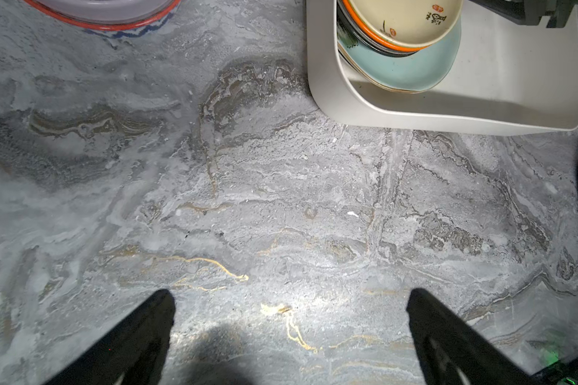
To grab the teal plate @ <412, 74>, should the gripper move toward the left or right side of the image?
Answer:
right
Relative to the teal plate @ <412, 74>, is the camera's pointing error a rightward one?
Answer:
no
